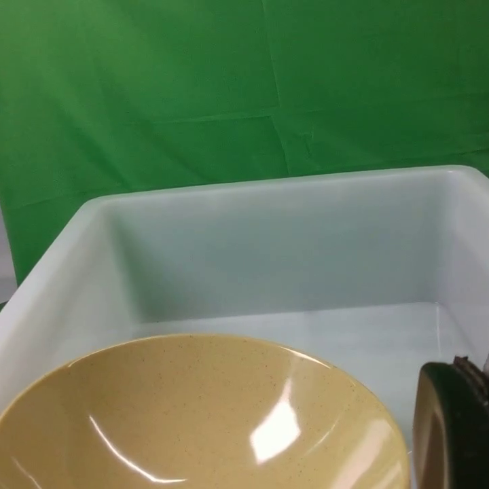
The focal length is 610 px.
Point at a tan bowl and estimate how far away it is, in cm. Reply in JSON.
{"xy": [181, 411], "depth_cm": 42.2}
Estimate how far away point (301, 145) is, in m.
0.651
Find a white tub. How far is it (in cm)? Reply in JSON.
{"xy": [392, 270], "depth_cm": 65.5}
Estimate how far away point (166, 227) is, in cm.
64.5
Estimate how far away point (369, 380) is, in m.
0.555
